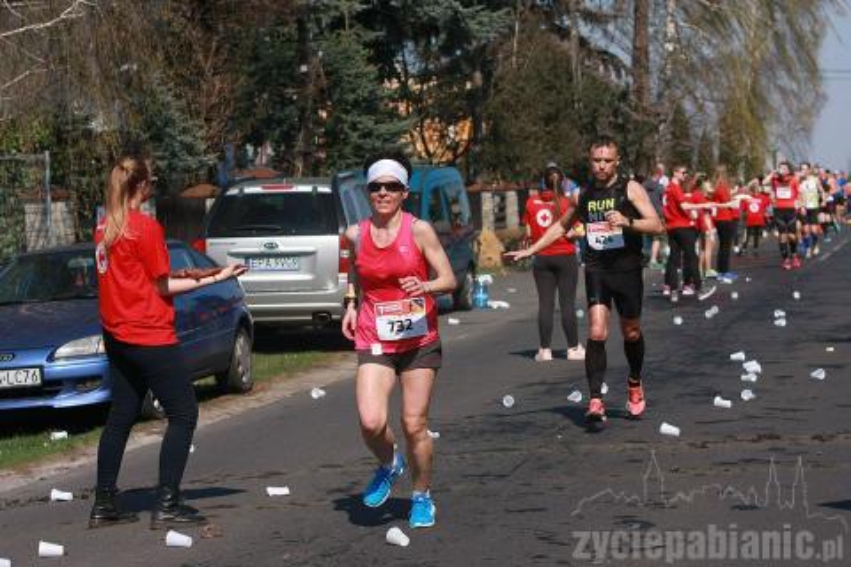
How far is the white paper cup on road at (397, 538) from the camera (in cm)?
1095.9
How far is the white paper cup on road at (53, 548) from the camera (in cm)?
1134.1
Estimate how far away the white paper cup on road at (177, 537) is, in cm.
1140.6
